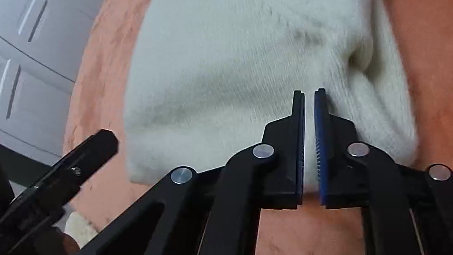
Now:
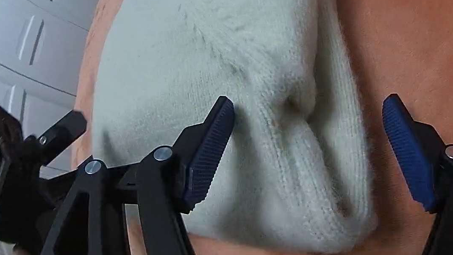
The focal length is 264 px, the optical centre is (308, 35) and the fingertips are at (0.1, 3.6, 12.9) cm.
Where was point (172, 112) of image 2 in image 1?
[239, 75]
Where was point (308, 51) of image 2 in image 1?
[370, 17]
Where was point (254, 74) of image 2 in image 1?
[330, 33]
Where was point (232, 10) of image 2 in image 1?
out of view
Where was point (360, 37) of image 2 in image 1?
[396, 21]
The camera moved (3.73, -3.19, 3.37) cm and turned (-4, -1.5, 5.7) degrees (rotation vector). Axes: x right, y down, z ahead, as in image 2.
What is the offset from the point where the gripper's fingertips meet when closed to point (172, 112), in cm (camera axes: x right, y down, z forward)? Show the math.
Match in image 1: (239, 75)
Lens distortion: too large to triangulate
Depth by eye ≈ 13.7 cm
Right of the camera ≈ -8.1 cm
Down from the camera ≈ 4.6 cm
Offset = (right, down, depth) − fingertips = (-8.1, 4.6, 13.7) − (0.1, 3.6, 12.9) = (-8.2, 1.0, 0.8) cm
Between the fingers? no
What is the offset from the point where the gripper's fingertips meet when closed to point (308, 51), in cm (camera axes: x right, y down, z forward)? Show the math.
Match in image 1: (370, 17)
Lens distortion: small
With the camera's turn undone = (370, 17) rotated by (4, 1.5, -5.7) degrees = (375, -8)
Parallax in x = 375 − 308 = 67 px
Pixels from centre = 375 − 308 = 67 px
Depth = (focal length × move right − pixels from centre × move ahead) ÷ parallax = (264 × 3.73 − 67 × 3.37) ÷ 67 = (984.72 − 225.79) ÷ 67 = 758.93 ÷ 67 = 11.3 cm
Right of the camera = (x − centre x) × depth ÷ focal length = (308 − 308) × 11.3 ÷ 264 = 0.0 cm
Down from the camera = (y − centre y) × depth ÷ focal length = (51 − 35) × 11.3 ÷ 264 = 0.7 cm
Offset = (right, down, depth) − fingertips = (0.0, 0.7, 11.3) − (0.1, 3.6, 12.9) = (-0.1, -2.9, -1.6) cm
Between the fingers? no
